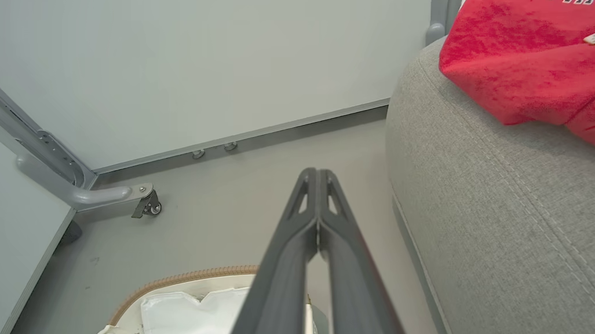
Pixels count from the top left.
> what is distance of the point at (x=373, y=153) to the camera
68.2 cm.
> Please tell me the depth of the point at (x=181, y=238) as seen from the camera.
Maybe 66.8 cm.
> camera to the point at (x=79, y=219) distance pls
The point at (x=79, y=219) sits about 81.2 cm away.
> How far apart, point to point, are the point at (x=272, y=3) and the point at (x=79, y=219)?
They're about 78.1 cm apart.
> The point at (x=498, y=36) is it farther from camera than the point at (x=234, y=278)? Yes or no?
No
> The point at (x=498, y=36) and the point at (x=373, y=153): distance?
Around 46.8 cm.
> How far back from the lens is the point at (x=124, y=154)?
Around 77.6 cm.
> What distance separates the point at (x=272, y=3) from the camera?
Approximately 52.7 cm.
